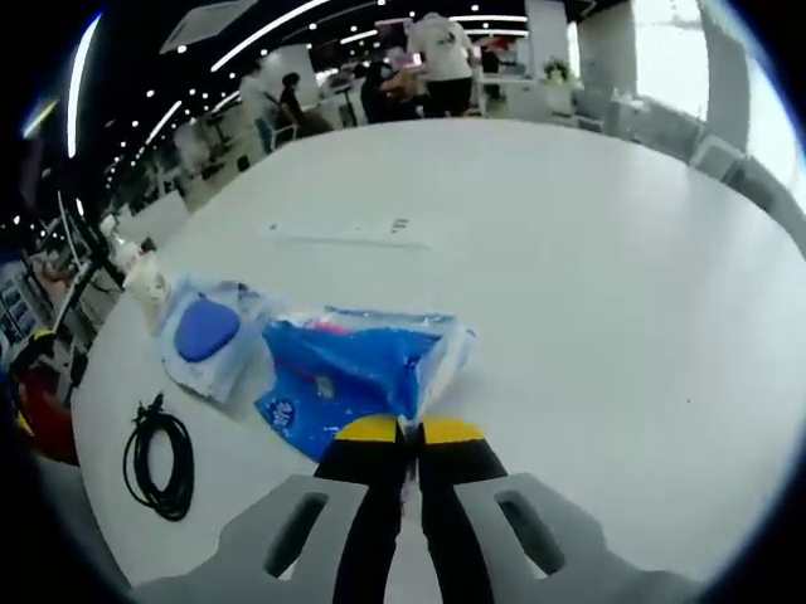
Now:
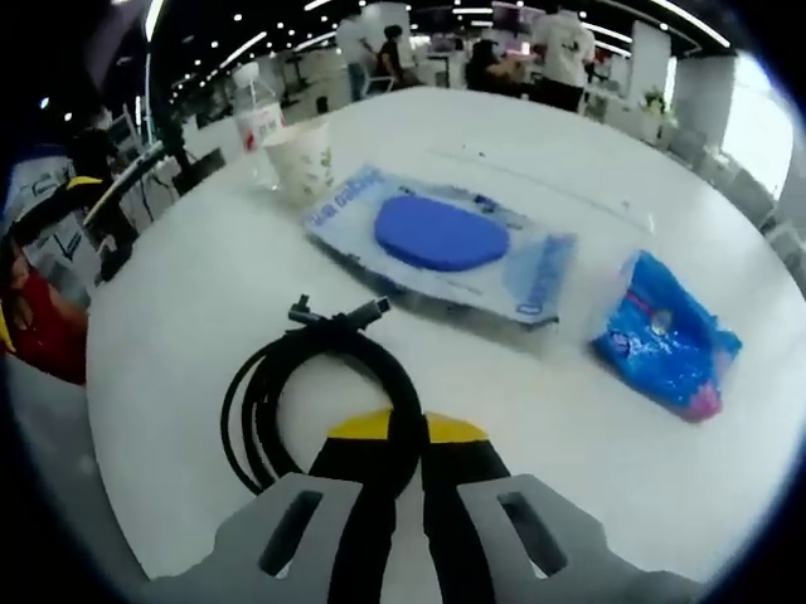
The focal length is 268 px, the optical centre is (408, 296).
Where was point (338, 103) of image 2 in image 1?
[256, 160]
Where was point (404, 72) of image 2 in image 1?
[307, 115]
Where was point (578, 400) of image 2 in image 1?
[254, 451]
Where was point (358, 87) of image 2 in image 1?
[268, 141]
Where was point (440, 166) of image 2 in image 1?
[238, 254]
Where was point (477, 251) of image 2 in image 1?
[213, 341]
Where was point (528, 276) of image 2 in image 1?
[231, 356]
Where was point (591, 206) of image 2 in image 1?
[347, 246]
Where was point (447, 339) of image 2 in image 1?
[196, 407]
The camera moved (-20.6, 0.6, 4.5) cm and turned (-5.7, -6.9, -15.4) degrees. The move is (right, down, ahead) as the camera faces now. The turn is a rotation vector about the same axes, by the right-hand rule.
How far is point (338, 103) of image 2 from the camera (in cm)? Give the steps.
Same point in image 1: (256, 160)
Lens distortion: too large to triangulate
Depth by eye ≈ 315.8 cm
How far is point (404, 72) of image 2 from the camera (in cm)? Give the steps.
Same point in image 1: (307, 115)
Lens distortion: too large to triangulate
Depth by eye ≈ 215.8 cm
